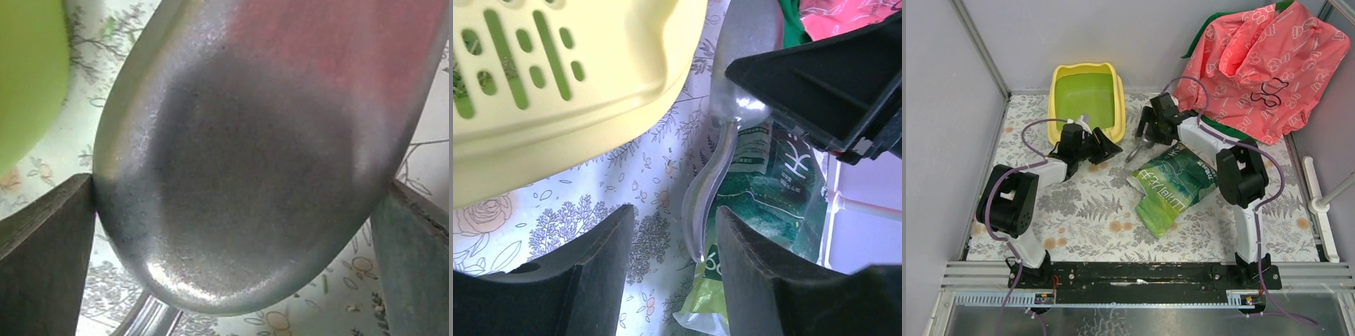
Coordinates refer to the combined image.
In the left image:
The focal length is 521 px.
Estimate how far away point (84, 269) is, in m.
0.130
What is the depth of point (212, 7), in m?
0.115
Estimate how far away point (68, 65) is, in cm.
23.3
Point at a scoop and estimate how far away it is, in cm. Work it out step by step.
Position in the image: (288, 69)
Edges: (129, 57), (388, 187)
Size in the image = √((388 - 129)² + (187 - 57)²) = 290 px
True size ≈ 7.0 cm
Distance = focal length · true size / size in the image = 521 · 7.0 / 290 = 12.6 cm
